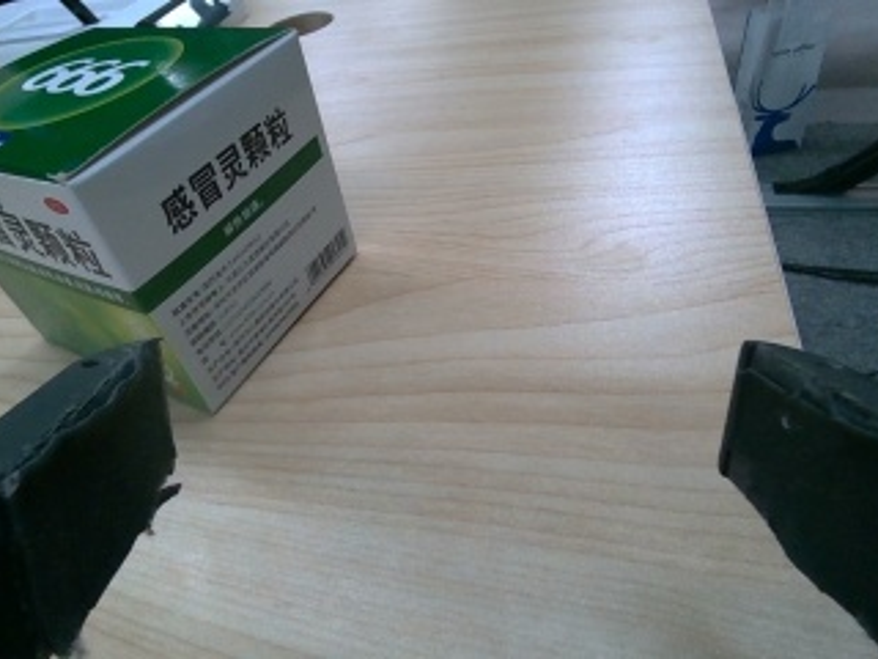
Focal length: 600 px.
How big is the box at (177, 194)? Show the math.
Actual span ≈ 10.8 cm
Endpoints: (46, 47), (292, 324)
Span in the image = √((292 − 46)² + (324 − 47)²) = 370 px
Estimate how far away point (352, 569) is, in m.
0.12
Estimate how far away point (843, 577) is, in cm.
7.1
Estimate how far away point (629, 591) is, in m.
0.11
